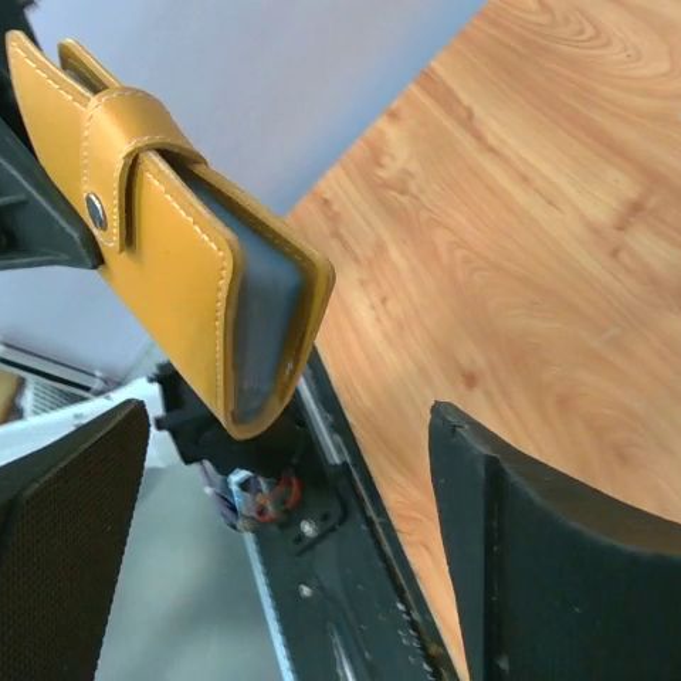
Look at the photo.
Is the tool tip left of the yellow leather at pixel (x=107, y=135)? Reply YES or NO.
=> NO
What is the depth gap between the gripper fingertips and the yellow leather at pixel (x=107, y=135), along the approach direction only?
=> 4 cm
